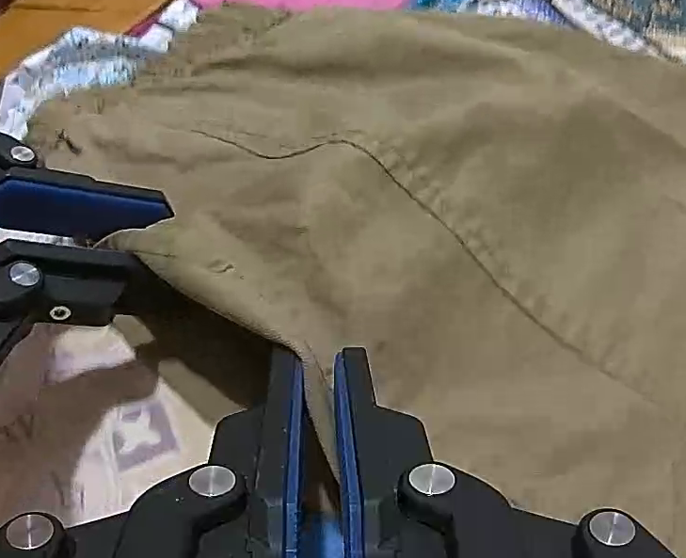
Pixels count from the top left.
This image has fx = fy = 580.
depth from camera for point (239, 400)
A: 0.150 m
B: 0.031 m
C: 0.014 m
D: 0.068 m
A: 0.150 m
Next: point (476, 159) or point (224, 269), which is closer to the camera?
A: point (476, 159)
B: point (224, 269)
B: point (224, 269)
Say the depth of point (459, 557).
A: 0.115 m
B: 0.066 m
B: 0.066 m
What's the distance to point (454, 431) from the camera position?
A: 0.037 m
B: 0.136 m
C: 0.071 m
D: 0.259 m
B: 0.136 m
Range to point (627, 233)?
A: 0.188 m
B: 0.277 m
A: 0.188 m
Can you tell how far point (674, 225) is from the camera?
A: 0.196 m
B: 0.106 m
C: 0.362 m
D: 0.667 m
A: 0.196 m
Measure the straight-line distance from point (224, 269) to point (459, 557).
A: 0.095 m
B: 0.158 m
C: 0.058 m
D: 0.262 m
A: 0.095 m
